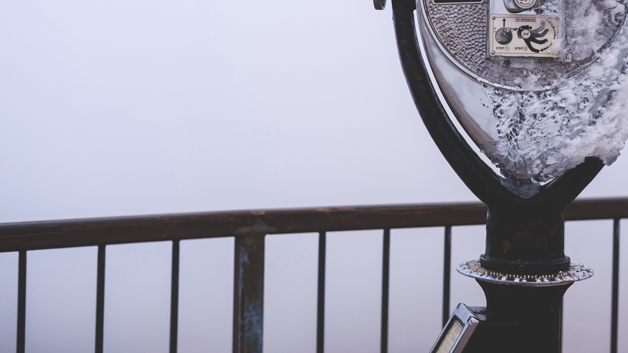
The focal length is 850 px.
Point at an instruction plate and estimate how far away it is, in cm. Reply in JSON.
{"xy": [524, 36], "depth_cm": 148.0}
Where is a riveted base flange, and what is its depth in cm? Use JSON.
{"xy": [525, 279], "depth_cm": 149.3}
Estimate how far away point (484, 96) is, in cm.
150.0
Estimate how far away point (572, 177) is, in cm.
149.8
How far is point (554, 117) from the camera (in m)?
1.474
